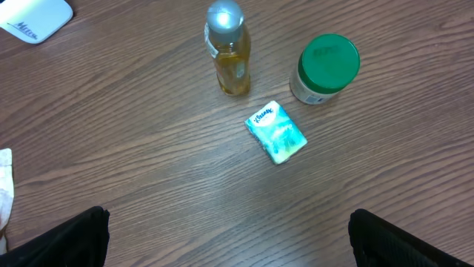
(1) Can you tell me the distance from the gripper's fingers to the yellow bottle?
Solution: 16.1 centimetres.
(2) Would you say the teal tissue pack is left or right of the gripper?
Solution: Right.
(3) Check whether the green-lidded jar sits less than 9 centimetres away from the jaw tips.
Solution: No.
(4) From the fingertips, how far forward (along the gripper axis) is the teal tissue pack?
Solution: 22.4 centimetres.
